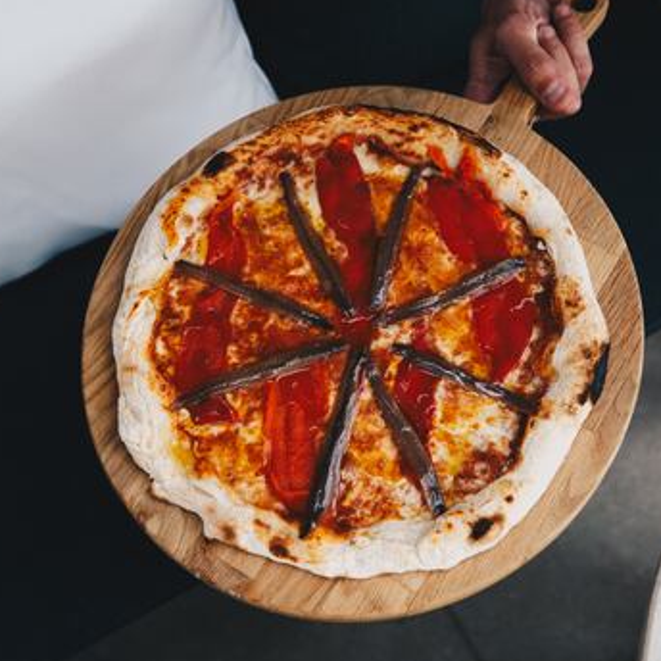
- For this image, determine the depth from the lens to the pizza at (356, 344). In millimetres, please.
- Around 814 millimetres.
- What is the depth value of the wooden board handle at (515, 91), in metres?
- Around 0.860 metres.
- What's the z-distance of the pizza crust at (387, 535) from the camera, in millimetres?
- Around 763 millimetres.
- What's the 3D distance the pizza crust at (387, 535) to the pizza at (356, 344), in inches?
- Around 4.7 inches.
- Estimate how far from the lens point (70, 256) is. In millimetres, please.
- Around 976 millimetres.
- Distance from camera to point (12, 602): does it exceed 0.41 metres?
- Yes.
